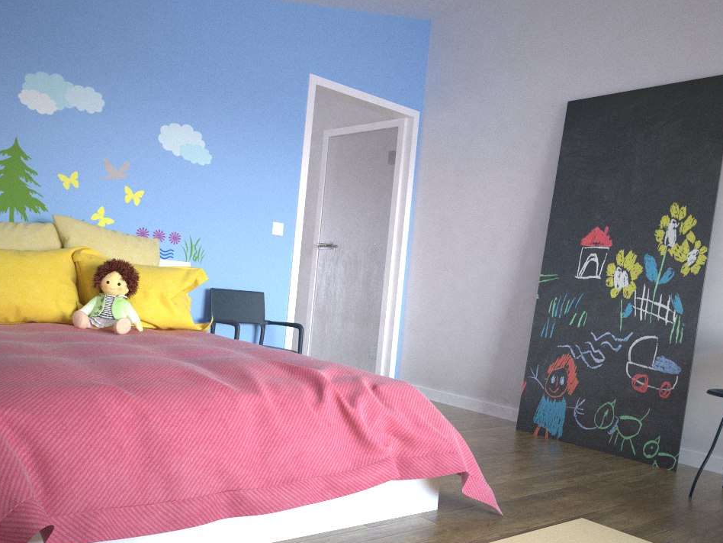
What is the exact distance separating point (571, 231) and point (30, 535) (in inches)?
133

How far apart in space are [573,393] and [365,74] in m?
2.59

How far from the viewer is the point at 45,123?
346 cm

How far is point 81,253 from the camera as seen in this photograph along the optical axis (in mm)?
3046

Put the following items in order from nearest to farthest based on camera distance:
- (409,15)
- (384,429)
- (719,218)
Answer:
1. (384,429)
2. (719,218)
3. (409,15)

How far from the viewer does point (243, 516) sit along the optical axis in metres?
1.82

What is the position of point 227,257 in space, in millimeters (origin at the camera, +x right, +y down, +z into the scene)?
(-825, -83, 4164)

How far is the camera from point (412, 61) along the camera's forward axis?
16.8 ft

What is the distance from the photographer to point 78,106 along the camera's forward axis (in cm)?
356

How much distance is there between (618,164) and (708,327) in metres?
1.02

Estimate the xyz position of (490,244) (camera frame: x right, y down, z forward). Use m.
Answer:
(0.87, -0.18, 4.59)

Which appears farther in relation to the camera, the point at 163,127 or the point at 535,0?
the point at 535,0

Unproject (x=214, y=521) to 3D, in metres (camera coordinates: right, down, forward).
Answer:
(-0.37, 0.63, 1.68)

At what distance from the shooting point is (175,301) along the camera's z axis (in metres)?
3.19

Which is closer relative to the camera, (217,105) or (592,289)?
(592,289)

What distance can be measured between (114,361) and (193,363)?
282 mm

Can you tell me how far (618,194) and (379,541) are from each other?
2625 mm

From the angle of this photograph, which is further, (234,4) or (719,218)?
(234,4)

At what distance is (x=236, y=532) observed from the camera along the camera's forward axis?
1804 millimetres

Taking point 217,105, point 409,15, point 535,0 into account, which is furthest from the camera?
point 409,15

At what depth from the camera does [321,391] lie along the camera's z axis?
204 cm

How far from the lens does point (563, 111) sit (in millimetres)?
4261

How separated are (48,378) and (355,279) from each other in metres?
3.83
